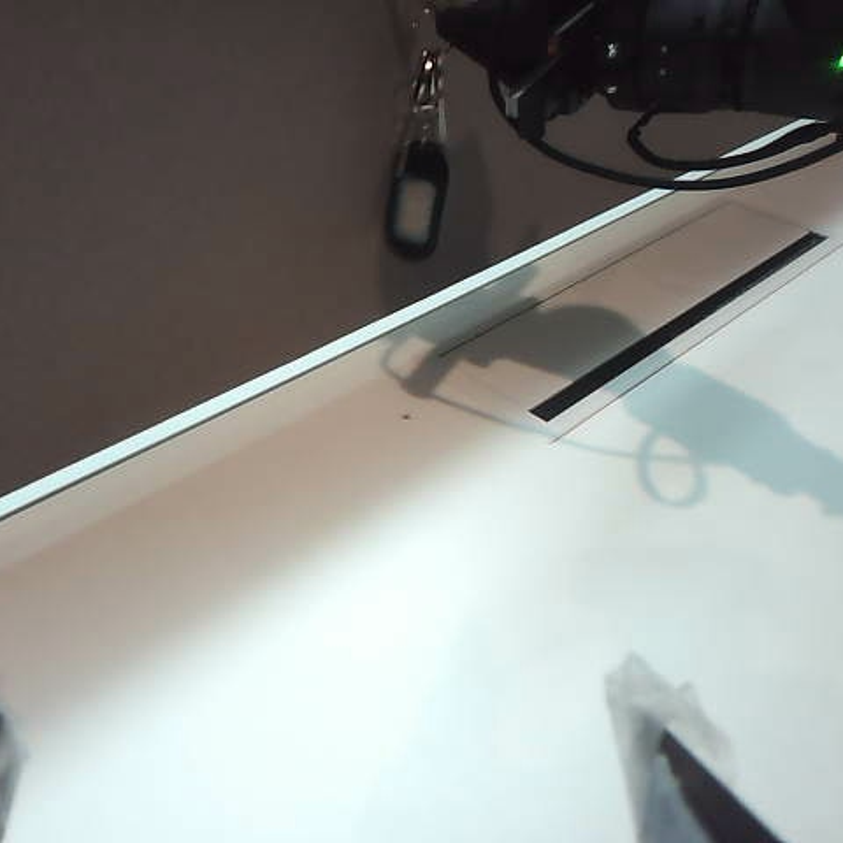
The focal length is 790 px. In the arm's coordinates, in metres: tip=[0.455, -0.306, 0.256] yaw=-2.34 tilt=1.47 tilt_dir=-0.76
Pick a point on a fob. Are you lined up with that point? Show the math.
Fob: at (417, 197)
Where the gripper would land, going straight down: below the picture
Gap right in the picture ≈ 0.015 m
Gap up in the picture ≈ 0.423 m
Picture right, in the arm's axes = (cos(yaw), sin(yaw)) = (cos(-2.34), sin(-2.34)) = (-0.696, -0.718)
Picture up, in the arm's axes = (-sin(yaw), cos(yaw)) = (0.718, -0.696)
Move = gap right × picture right + gap up × picture up = 0.015 × (-0.696, -0.718) + 0.423 × (0.718, -0.696) = (0.293, -0.305) m
New position = tip + move = (0.455, -0.306) + (0.293, -0.305) = (0.748, -0.611) m
Length of the move = √(0.293² + (-0.305)²) = 0.423 m
Lined up (within 0.02 m)? 0.423 ≥ 0.02, so no
